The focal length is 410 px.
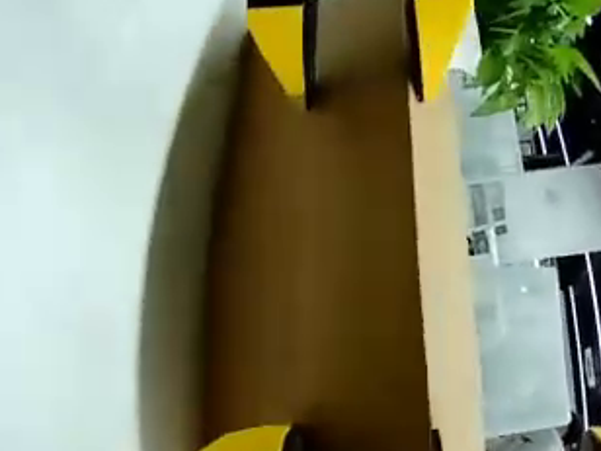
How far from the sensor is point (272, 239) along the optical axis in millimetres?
158

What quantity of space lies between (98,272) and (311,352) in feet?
0.253

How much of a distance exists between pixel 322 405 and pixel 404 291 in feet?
0.147

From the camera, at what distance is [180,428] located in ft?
0.463

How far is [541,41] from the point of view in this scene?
50.0 centimetres

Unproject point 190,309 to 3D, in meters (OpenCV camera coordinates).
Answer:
(-0.047, 0.033, 0.162)

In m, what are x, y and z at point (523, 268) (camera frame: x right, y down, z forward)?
(0.600, 0.116, 0.988)

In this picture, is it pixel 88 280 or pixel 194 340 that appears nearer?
pixel 88 280

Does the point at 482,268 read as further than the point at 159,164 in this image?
Yes

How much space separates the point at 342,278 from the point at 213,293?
61 mm

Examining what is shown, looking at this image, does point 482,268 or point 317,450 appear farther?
point 482,268

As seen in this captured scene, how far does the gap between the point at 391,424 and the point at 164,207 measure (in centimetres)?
11.5

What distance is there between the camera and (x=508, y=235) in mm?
4686

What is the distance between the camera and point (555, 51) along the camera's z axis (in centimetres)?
49.6

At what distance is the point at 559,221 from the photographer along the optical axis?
455.5cm

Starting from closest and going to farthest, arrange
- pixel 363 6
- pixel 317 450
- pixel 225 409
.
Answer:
pixel 317 450 → pixel 225 409 → pixel 363 6

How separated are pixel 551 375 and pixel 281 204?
103.1 cm

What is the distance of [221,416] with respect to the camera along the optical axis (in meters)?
0.145

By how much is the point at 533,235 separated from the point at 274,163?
5369 mm

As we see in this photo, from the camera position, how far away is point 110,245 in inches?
5.23

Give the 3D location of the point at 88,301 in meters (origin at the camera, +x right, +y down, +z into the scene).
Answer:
(-0.071, 0.023, 0.121)

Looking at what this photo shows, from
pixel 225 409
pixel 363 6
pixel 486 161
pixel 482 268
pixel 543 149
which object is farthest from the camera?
pixel 543 149

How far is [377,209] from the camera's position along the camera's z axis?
5.47 inches
